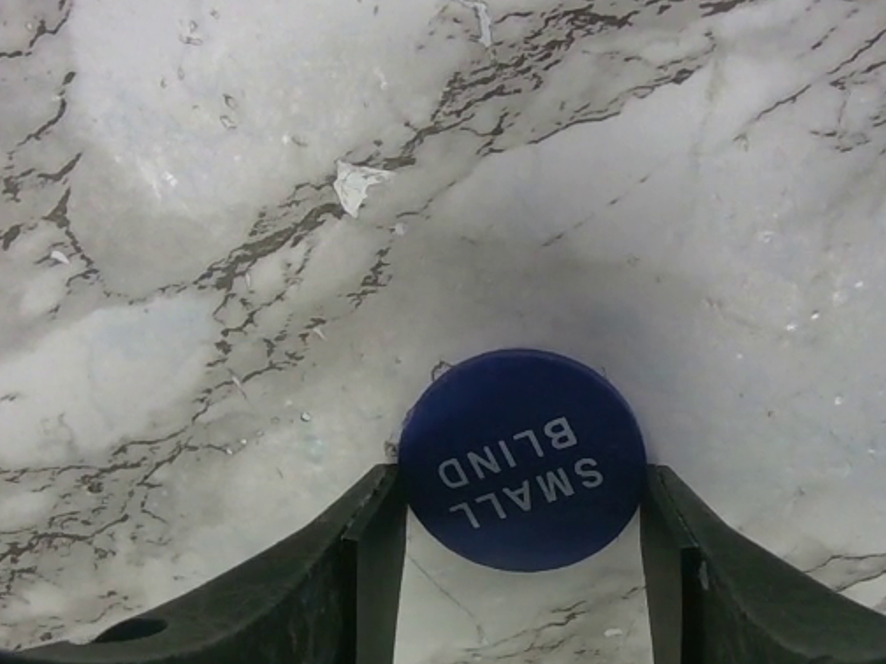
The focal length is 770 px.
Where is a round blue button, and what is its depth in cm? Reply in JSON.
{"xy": [522, 447], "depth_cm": 14.0}
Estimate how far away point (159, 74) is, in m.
0.124
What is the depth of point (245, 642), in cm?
6.8
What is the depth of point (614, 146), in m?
0.127
